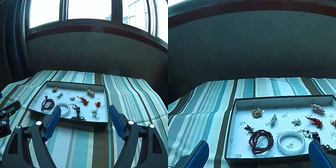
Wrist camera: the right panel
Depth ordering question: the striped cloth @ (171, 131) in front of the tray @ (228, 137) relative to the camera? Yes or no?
No.
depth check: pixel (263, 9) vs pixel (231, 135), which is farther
Pixel (263, 9).
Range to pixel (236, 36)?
75.1 centimeters.
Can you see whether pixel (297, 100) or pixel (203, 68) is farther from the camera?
Pixel (203, 68).
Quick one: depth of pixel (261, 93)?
49.8 centimeters.
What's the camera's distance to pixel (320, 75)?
85.8 centimeters.
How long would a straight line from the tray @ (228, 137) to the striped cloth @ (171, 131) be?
21.0 centimeters.
